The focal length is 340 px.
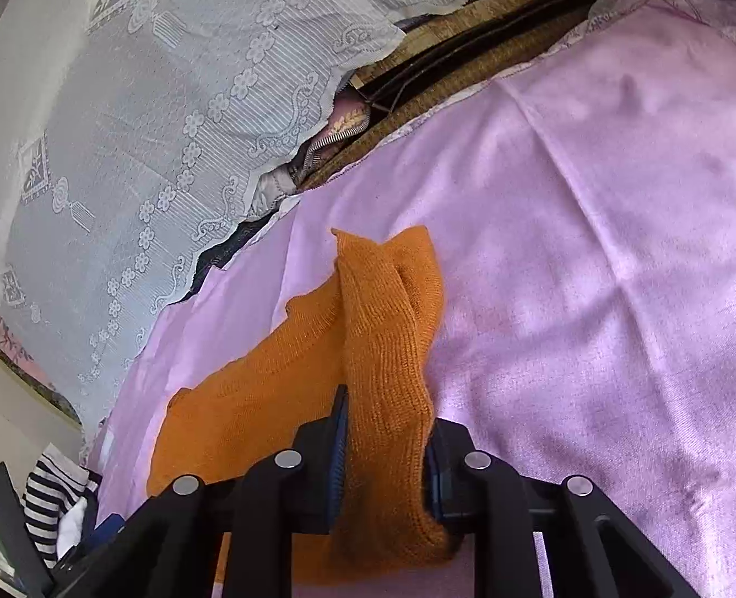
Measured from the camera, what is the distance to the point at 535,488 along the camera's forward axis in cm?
6.9

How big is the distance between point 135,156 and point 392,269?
2.081ft

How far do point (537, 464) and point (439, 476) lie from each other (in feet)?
0.145

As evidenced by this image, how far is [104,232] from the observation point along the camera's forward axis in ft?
1.895

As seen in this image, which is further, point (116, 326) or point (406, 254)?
point (116, 326)

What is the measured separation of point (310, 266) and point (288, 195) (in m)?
0.297

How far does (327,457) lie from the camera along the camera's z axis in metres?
0.081

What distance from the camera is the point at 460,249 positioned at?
0.640ft

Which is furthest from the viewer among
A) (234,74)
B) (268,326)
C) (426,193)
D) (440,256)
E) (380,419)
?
(234,74)

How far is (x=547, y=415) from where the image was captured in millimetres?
103

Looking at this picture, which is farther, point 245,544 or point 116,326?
point 116,326

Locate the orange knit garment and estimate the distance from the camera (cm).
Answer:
[382,354], 12.5 cm

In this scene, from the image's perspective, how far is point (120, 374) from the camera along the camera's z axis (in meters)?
0.751

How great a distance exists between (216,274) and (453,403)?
475mm

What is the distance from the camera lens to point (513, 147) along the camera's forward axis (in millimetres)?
205

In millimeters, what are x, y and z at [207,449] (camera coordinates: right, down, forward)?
(-120, 109, 213)

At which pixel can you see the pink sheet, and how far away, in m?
[629,265], 0.115 m

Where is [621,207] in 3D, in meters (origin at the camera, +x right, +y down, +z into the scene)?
(0.126, -0.047, 0.130)

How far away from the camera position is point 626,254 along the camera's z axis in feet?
0.388
